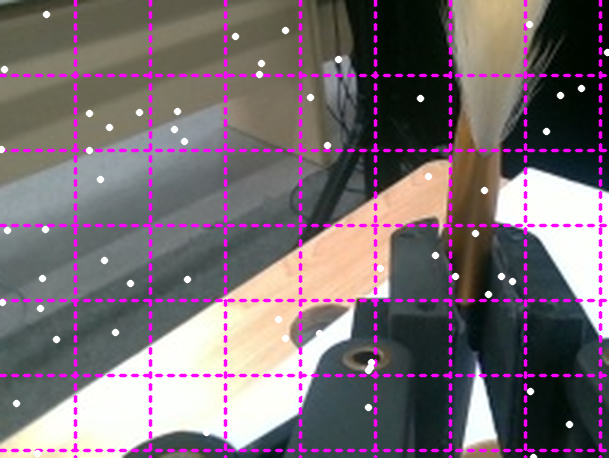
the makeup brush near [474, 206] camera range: 0.09 metres
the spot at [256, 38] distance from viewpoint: 1.73 metres
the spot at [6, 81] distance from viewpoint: 1.34 metres
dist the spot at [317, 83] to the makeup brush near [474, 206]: 1.85 metres
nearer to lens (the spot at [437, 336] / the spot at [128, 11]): the spot at [437, 336]
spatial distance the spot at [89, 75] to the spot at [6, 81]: 0.17 metres
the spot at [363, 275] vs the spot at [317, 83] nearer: the spot at [363, 275]
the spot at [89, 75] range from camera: 1.45 metres
